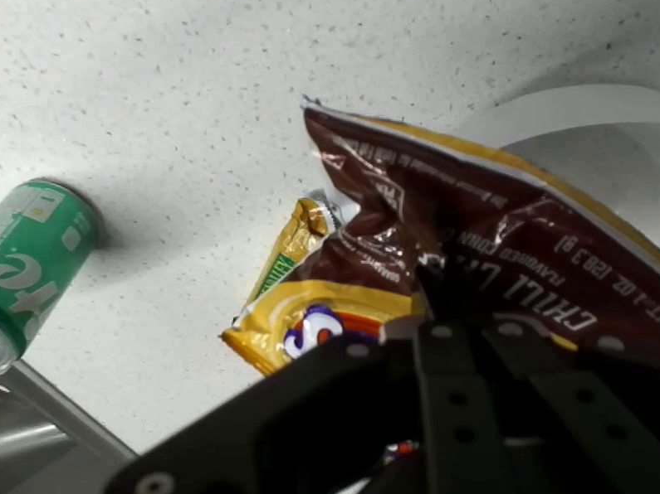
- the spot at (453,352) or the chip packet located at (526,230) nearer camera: The spot at (453,352).
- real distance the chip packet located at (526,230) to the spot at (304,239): 7.5 inches.
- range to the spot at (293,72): 11.8 inches.
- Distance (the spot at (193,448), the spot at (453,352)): 2.1 inches.
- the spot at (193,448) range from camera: 3.7 inches.
